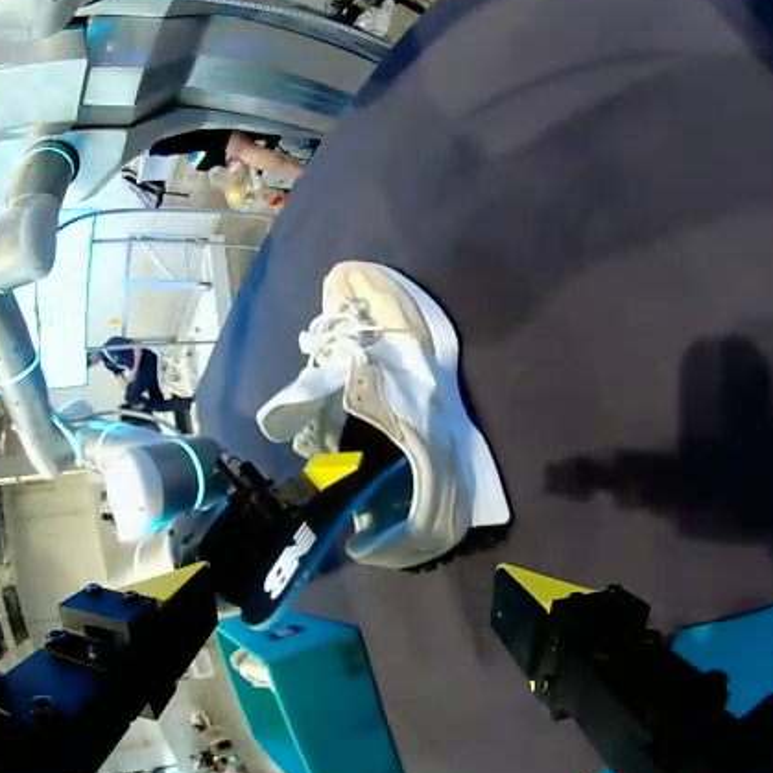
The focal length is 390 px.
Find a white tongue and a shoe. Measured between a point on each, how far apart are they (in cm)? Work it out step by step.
White tongue: pixel (294, 406), depth ≈ 26.8 cm
Shoe: pixel (380, 345), depth ≈ 29.3 cm
Gap in the image plane ≈ 7.8 cm
Depth gap = 29.3 - 26.8 = 2.5 cm
Distance = √(gap in the image plane² + depth gap²) = √(7.8² + 2.5²) = 8.2 cm
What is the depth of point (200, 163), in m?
1.986
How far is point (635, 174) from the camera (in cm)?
16.4
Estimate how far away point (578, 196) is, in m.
0.204
